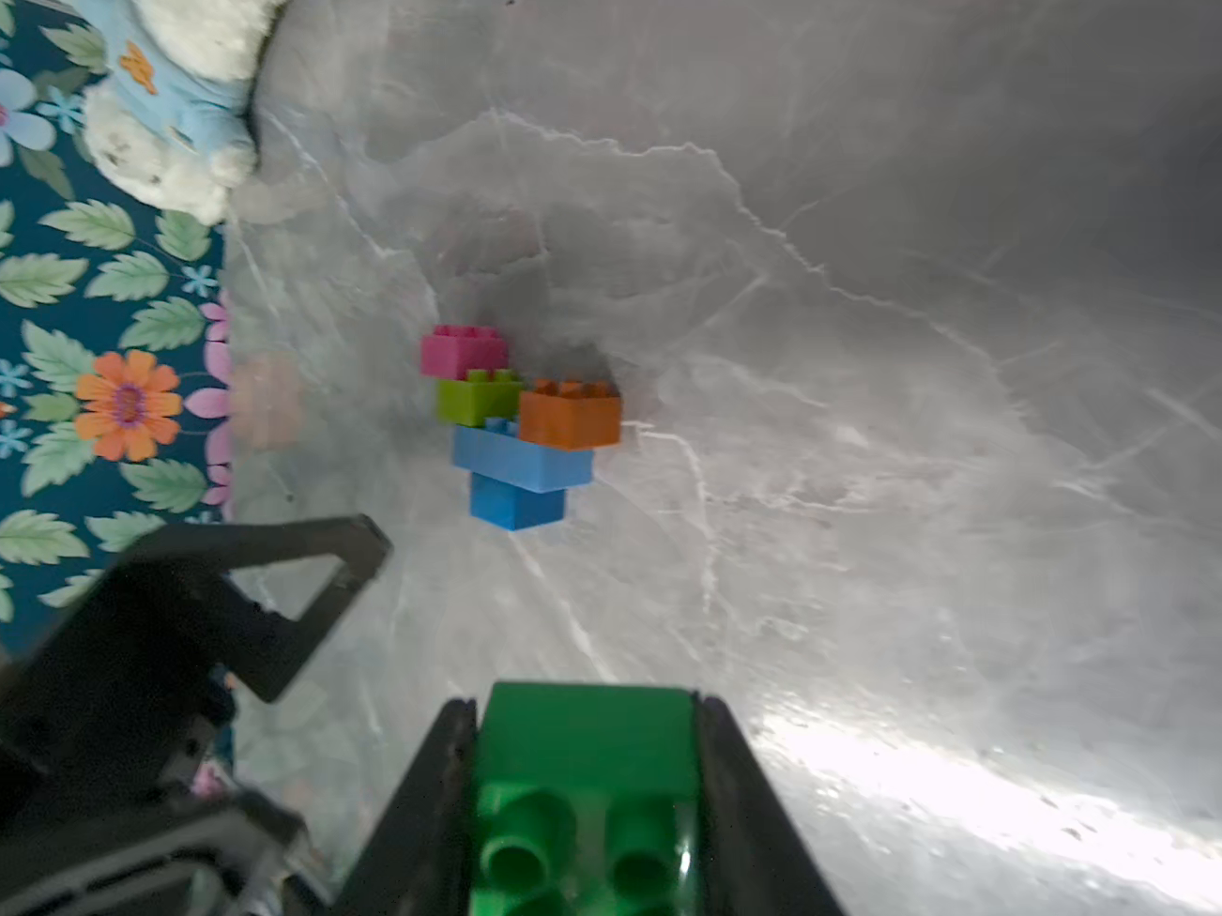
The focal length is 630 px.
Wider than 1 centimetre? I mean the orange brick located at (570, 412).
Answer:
Yes.
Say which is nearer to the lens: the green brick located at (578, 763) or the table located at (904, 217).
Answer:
The green brick.
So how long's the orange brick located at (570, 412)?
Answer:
4.3 centimetres.
